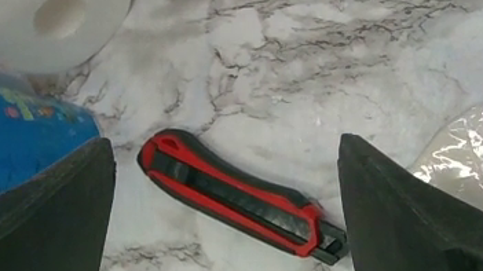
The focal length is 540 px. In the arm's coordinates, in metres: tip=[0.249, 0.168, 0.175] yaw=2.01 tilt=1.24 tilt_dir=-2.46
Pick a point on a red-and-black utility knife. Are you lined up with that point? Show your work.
Red-and-black utility knife: pixel (271, 212)
Where the gripper would land, going straight down: (414, 189)
Gap right in the picture ~ -0.077 m
Gap up in the picture ~ -0.009 m
Picture right, in the arm's axes = (cos(yaw), sin(yaw)) = (cos(2.01), sin(2.01)) = (-0.425, 0.905)
Picture up, in the arm's axes = (-sin(yaw), cos(yaw)) = (-0.905, -0.425)
Move = gap right * picture right + gap up * picture up = -0.077 * (-0.425, 0.905) + (-0.009) * (-0.905, -0.425) = (0.041, -0.066) m
New position = tip + move = (0.249, 0.168) + (0.041, -0.066) = (0.290, 0.102) m
Distance to move = sqrt(0.041**2 + (-0.066)**2) = 0.078 m
Lined up (within 0.02 m)? 0.078 >= 0.02, so no
